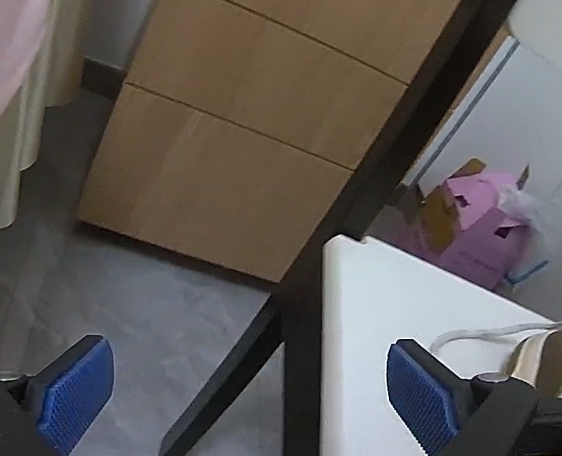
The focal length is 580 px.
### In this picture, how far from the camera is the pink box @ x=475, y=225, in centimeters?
Looks like 93.6 centimeters.

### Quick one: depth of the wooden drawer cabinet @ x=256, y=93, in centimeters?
71.0 centimeters or so.

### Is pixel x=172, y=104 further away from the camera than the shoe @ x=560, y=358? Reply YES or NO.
YES

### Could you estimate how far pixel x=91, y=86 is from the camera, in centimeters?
Roughly 107.1 centimeters.

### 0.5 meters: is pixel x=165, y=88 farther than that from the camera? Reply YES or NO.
YES

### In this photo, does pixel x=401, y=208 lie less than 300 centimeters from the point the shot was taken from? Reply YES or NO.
YES

